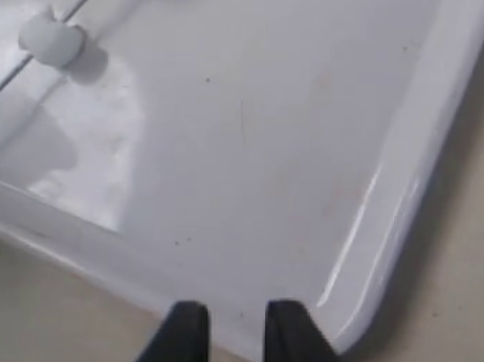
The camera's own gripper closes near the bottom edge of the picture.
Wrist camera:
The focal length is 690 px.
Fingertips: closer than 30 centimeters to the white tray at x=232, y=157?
Yes.
